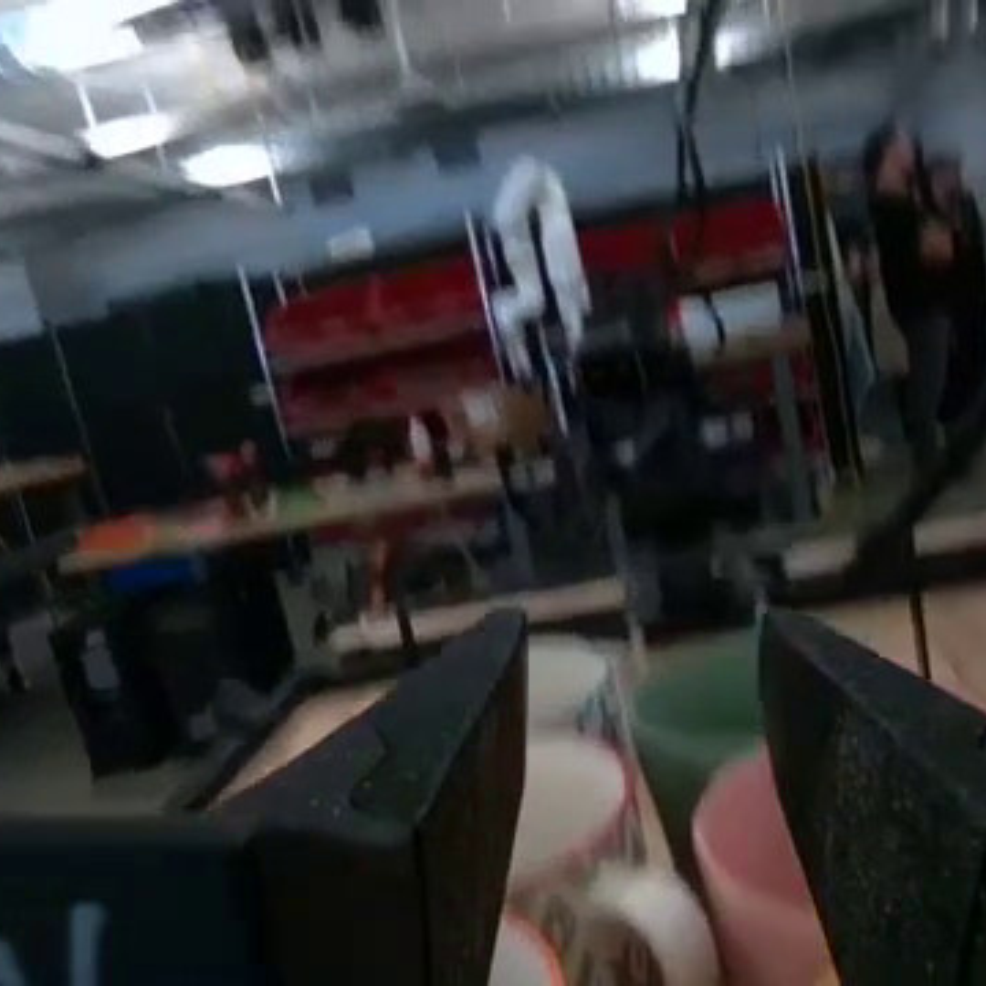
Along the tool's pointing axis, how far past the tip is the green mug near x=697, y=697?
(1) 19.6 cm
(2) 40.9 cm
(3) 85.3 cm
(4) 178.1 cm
1

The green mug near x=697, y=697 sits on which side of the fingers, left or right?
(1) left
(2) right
2

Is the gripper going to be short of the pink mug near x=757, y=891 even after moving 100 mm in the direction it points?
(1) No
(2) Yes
1

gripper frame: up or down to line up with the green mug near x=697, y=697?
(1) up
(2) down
2

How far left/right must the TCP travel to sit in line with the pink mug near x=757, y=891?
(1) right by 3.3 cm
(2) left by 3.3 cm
1

